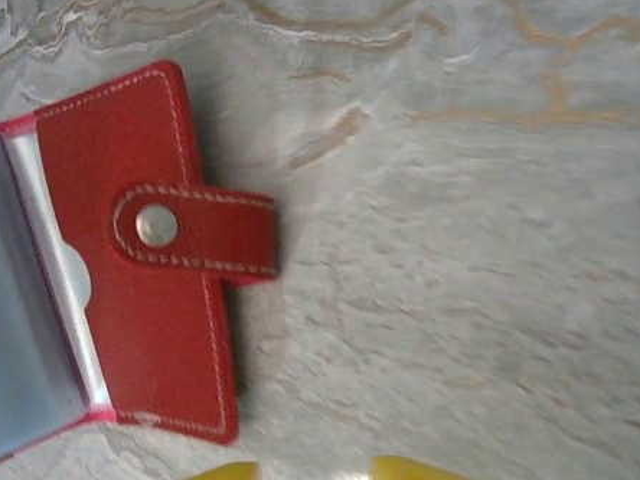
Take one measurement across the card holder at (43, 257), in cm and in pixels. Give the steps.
Actual size ≈ 9.6 cm
Opposite edges: (10, 121), (74, 426)
Size in pixels = √((74 - 10)² + (426 - 121)²) = 312 px
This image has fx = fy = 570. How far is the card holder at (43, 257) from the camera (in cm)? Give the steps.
Distance from the camera = focal length · actual size / size in pixels = 570 · 9.6 / 312 = 17.5 cm
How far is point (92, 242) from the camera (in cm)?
16.1
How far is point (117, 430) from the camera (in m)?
0.193
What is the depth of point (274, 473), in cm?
15.6
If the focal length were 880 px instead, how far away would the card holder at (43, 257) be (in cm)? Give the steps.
Distance from the camera = focal length · actual size / size in pixels = 880 · 9.6 / 312 = 27.1 cm
